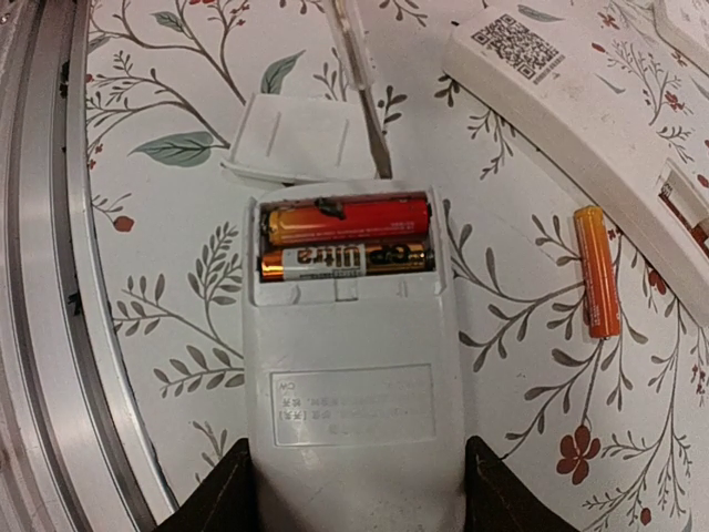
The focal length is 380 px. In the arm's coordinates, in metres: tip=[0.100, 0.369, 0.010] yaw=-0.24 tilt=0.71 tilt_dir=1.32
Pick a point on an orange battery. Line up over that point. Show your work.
Orange battery: pixel (602, 293)
Where the gripper would land: (360, 457)
Error right in the image ≈ 0.076 m
Error up in the image ≈ 0.042 m
Image right, in the arm's axes = (cos(yaw), sin(yaw)) = (cos(-0.24), sin(-0.24)) = (0.971, -0.238)
Image up, in the arm's axes = (-sin(yaw), cos(yaw)) = (0.238, 0.971)
Move = error right · image right + error up · image up = 0.076 · (0.971, -0.238) + 0.042 · (0.238, 0.971) = (0.084, 0.023) m
Target = tip + move = (0.100, 0.369) + (0.084, 0.023) = (0.184, 0.392) m
Distance to move = √(0.084² + 0.023²) = 0.087 m
Lined up before the move (within 0.02 m)? 0.087 ≥ 0.02, so no
